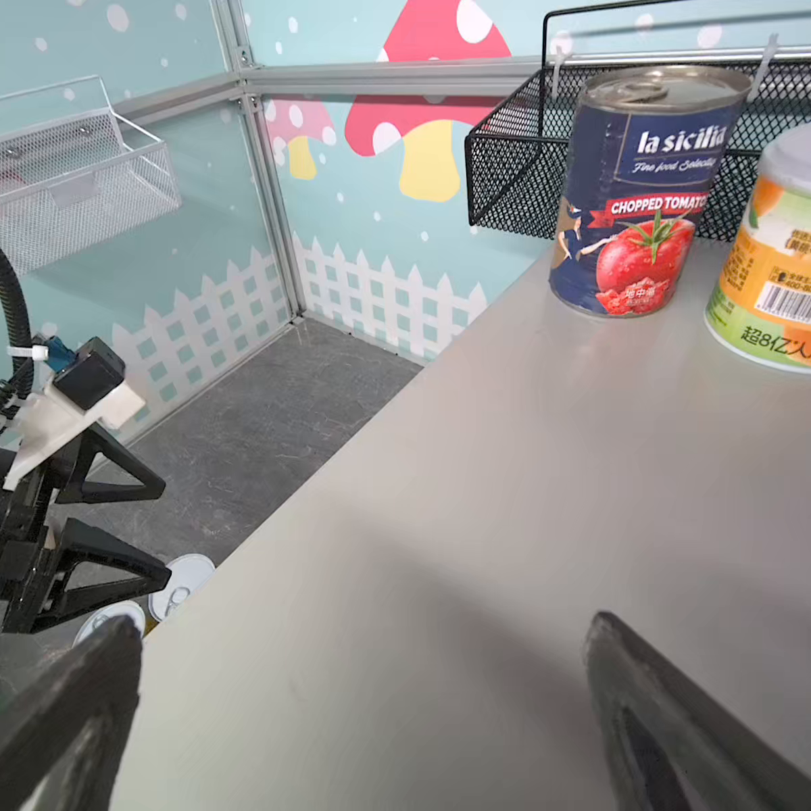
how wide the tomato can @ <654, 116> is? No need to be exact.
3 inches

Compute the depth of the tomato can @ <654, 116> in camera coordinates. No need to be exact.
8 inches

